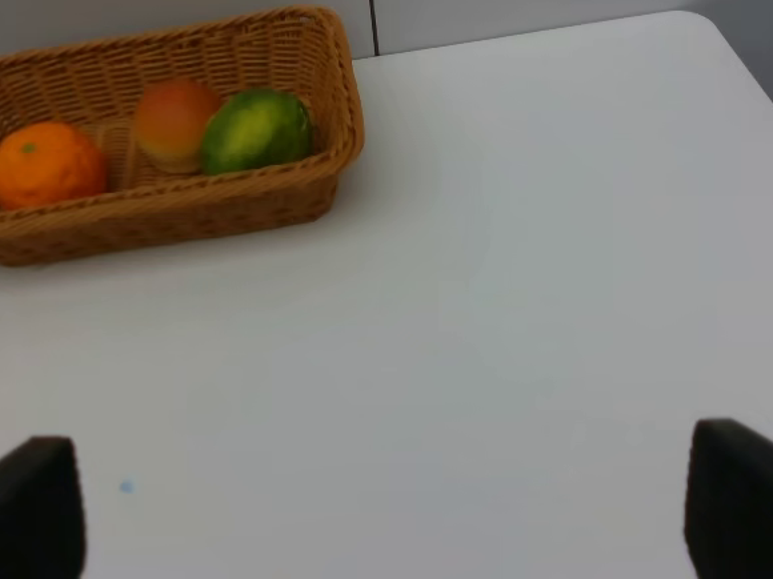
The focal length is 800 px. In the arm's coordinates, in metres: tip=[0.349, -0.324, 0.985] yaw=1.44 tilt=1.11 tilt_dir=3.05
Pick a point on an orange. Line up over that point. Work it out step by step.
Orange: at (47, 163)
Spot straight below the gripper: below the picture
Error right in the picture: about -0.213 m
Error up in the picture: about 0.327 m
Picture right, in the arm's axes = (cos(yaw), sin(yaw)) = (cos(1.44), sin(1.44)) = (0.130, 0.991)
Picture up, in the arm's axes = (-sin(yaw), cos(yaw)) = (-0.991, 0.130)
Move = error right * picture right + error up * picture up = -0.213 * (0.130, 0.991) + 0.327 * (-0.991, 0.130) = (-0.352, -0.169) m
Target = tip + move = (0.349, -0.324) + (-0.352, -0.169) = (-0.003, -0.493) m
Distance to move = sqrt((-0.352)^2 + (-0.169)^2) = 0.390 m
Already lined up (within 0.02 m)? 0.390 >= 0.02, so no
